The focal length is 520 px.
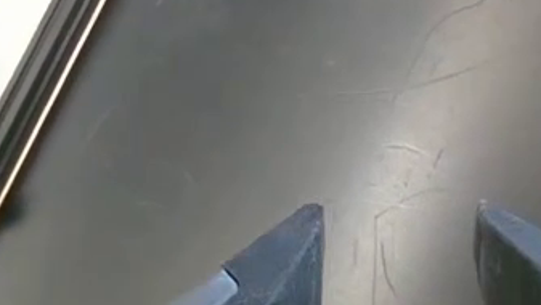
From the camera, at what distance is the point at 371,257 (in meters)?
0.29

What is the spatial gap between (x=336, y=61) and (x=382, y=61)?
1.16 inches

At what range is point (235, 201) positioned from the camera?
33.0cm

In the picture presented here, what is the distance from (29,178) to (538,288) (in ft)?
1.25

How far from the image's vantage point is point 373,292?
0.29m

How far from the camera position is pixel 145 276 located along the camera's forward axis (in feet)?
1.13

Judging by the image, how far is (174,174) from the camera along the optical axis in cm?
35.0

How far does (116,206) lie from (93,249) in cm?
3.1

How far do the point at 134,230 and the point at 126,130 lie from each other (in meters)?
0.07

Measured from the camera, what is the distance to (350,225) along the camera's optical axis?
0.984ft

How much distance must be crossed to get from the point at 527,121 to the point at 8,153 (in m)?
0.34

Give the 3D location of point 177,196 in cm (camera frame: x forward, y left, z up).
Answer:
(34.6, 5.8, -2.8)

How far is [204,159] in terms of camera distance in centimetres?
34.4

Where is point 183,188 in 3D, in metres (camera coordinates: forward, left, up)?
(0.345, 0.054, -0.023)

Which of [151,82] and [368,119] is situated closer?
[368,119]

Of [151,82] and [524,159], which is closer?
[524,159]

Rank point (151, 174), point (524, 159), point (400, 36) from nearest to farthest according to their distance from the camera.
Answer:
point (524, 159) → point (400, 36) → point (151, 174)

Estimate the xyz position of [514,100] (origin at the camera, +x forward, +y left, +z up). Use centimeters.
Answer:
(27.7, -13.8, 3.0)

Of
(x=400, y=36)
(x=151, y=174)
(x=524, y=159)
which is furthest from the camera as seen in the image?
(x=151, y=174)

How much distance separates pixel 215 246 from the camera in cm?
33.0

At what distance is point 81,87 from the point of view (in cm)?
39.2

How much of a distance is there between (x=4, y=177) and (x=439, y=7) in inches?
12.46

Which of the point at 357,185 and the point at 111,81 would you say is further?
the point at 111,81
